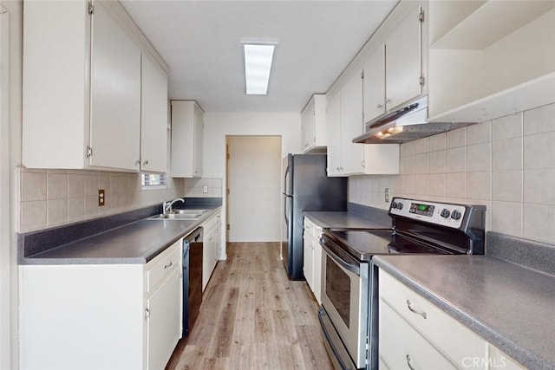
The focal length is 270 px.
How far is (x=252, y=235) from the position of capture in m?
5.55

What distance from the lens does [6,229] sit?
1.25 metres

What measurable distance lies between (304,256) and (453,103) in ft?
7.73

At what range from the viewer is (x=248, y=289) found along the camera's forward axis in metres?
3.17

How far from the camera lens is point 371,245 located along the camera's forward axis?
163cm

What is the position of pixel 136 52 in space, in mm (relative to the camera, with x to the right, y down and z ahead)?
(-953, -898, 1846)

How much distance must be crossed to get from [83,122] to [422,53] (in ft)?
5.69

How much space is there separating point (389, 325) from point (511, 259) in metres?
0.62

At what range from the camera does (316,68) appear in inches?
103

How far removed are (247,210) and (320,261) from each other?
3.20 metres

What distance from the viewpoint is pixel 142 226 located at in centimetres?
231

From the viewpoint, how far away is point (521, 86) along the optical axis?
2.85ft

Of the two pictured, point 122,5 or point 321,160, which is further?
point 321,160

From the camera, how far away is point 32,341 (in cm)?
131

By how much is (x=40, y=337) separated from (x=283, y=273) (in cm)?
275

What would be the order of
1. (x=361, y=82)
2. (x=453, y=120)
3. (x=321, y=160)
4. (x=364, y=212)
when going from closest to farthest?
(x=453, y=120)
(x=361, y=82)
(x=364, y=212)
(x=321, y=160)

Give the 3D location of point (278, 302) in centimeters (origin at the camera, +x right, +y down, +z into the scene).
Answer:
(1, 122, 283)

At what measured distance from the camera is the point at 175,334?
75.6 inches

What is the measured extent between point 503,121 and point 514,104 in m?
0.24

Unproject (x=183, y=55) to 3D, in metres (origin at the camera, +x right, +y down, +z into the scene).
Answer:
(-0.80, -1.11, 2.33)

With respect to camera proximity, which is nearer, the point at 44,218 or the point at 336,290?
the point at 44,218

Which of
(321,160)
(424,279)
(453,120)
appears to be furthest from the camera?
(321,160)

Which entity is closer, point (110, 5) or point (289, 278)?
point (110, 5)
